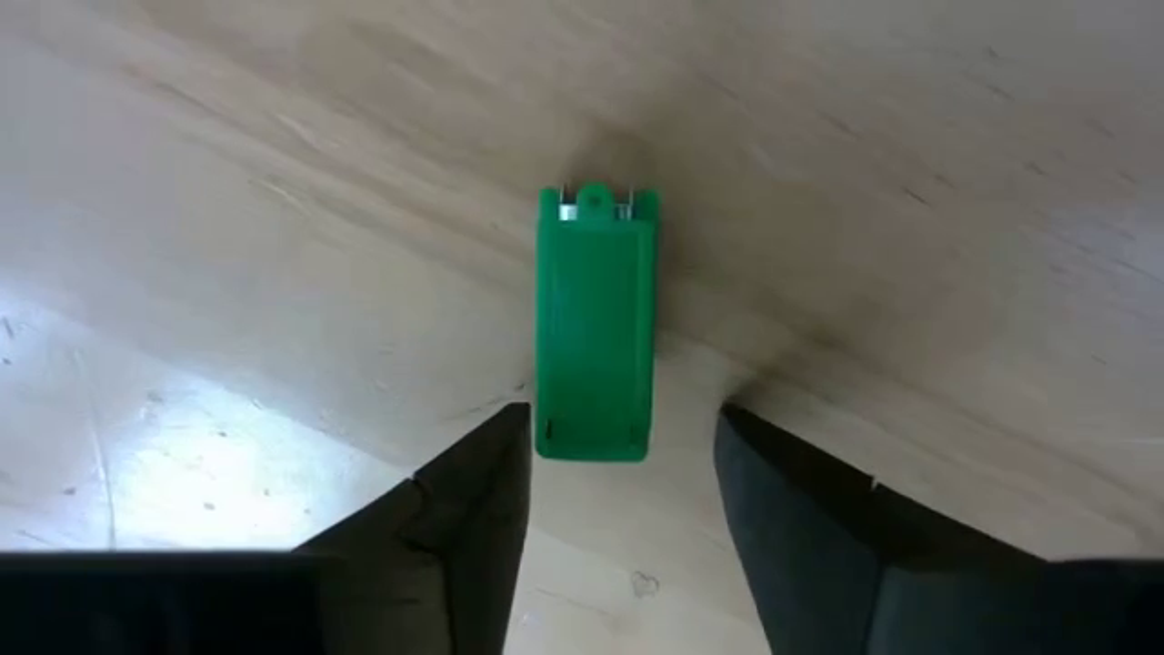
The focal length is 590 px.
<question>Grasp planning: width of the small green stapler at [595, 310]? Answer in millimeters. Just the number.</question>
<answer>17</answer>
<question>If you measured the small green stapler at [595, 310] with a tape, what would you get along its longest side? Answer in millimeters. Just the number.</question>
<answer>41</answer>
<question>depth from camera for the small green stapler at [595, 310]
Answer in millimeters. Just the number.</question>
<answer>84</answer>
